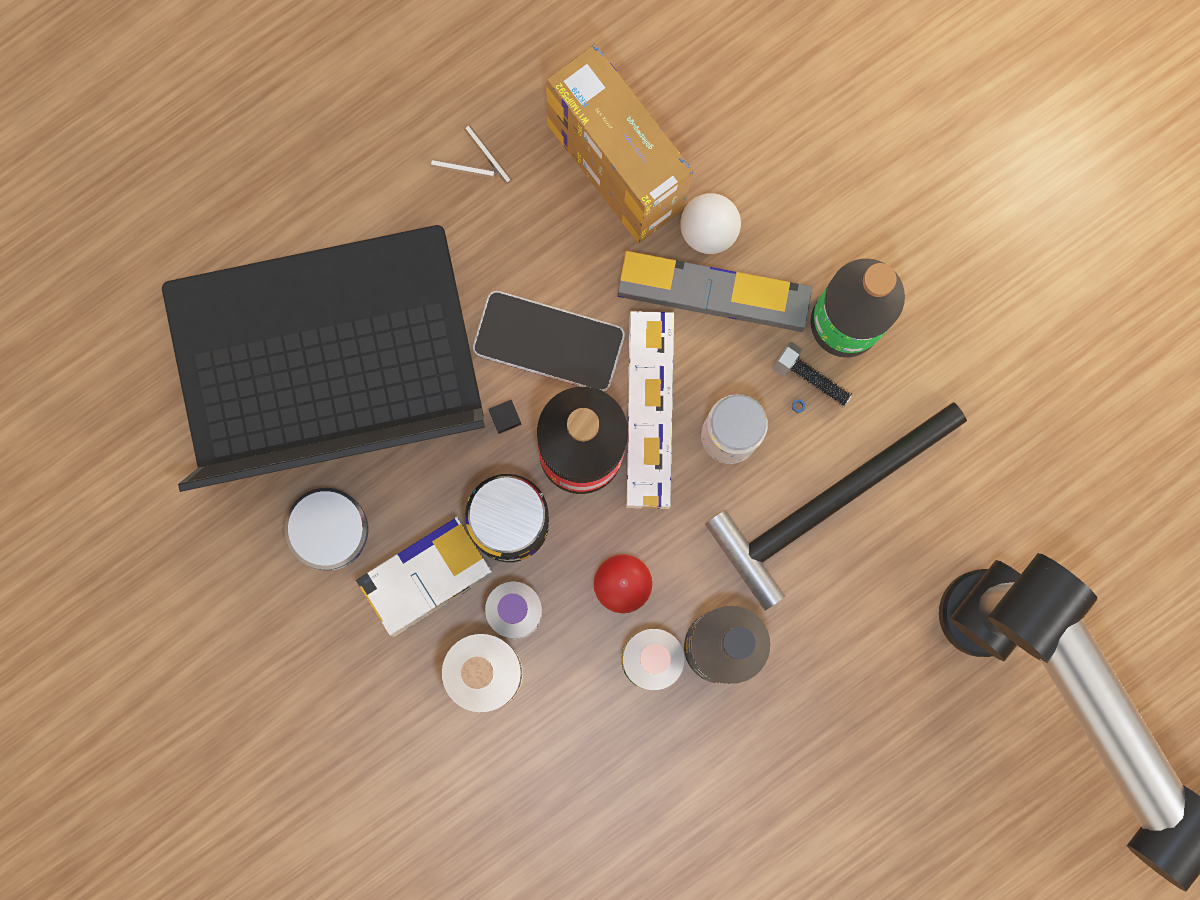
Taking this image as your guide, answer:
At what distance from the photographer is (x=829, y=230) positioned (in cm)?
278.9

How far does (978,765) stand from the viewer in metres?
2.742

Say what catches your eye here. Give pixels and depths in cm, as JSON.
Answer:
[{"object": "can", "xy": [326, 529], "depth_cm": 271.9}, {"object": "laptop", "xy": [322, 356], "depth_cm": 275.8}]

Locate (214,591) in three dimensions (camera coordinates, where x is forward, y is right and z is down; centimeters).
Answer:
(274.7, -40.3, 14.8)

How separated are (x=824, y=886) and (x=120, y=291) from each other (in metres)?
0.966

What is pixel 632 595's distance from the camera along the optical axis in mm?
2699

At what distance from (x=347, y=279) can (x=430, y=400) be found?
0.155 metres

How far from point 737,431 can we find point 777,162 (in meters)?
0.340

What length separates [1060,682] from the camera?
242.2 cm

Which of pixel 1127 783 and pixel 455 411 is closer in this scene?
pixel 1127 783

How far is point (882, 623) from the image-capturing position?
2.754 m

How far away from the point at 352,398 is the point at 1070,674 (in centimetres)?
81.4

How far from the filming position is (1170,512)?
2768mm

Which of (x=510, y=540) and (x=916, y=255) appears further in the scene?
(x=916, y=255)

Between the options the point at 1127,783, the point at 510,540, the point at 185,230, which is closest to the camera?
the point at 1127,783

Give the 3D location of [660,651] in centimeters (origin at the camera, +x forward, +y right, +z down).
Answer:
(260.4, 6.0, 20.0)

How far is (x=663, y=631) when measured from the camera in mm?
2648

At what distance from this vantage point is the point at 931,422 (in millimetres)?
2750
